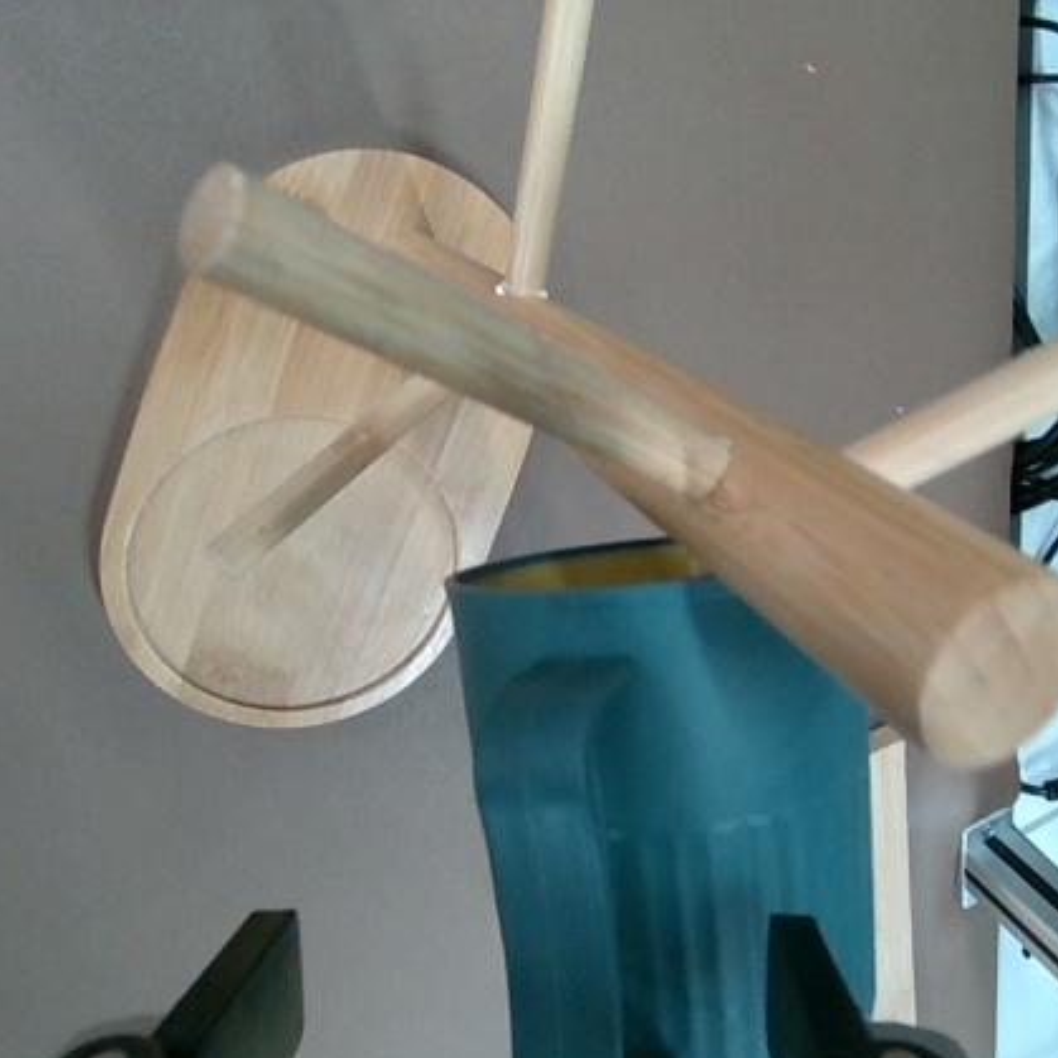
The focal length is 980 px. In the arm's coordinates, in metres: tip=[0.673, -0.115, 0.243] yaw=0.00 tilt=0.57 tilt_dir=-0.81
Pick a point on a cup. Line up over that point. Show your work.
Cup: pixel (725, 809)
Spot straight below the gripper: (532, 987)
Error right in the image: about 0.035 m
Error up in the image: about 0.028 m
Image right, in the arm's axes = (cos(yaw), sin(yaw)) = (cos(0.00), sin(0.00)) = (1.000, 0.000)
Image up, in the arm's axes = (-sin(yaw), cos(yaw)) = (0.000, 1.000)
Move = error right * image right + error up * image up = 0.035 * (1.000, 0.000) + 0.028 * (0.000, 1.000) = (0.035, 0.028) m
Goal = tip + move = (0.673, -0.115) + (0.035, 0.028) = (0.708, -0.087) m
Length of the move = sqrt(0.035^2 + 0.028^2) = 0.045 m
Lined up before moving (within 0.02 m)? 0.045 >= 0.02, so no
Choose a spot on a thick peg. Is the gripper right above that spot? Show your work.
Thick peg: pixel (612, 443)
Spot straight below the gripper: (532, 987)
Error right in the image: about 0.014 m
Error up in the image: about 0.094 m
Image right, in the arm's axes = (cos(yaw), sin(yaw)) = (cos(0.00), sin(0.00)) = (1.000, 0.000)
Image up, in the arm's axes = (-sin(yaw), cos(yaw)) = (0.000, 1.000)
Move = error right * image right + error up * image up = 0.014 * (1.000, 0.000) + 0.094 * (0.000, 1.000) = (0.014, 0.094) m
Goal = tip + move = (0.673, -0.115) + (0.014, 0.094) = (0.687, -0.021) m
Length of the move = sqrt(0.014^2 + 0.094^2) = 0.095 m
Lined up (within 0.02 m)? 0.095 >= 0.02, so no
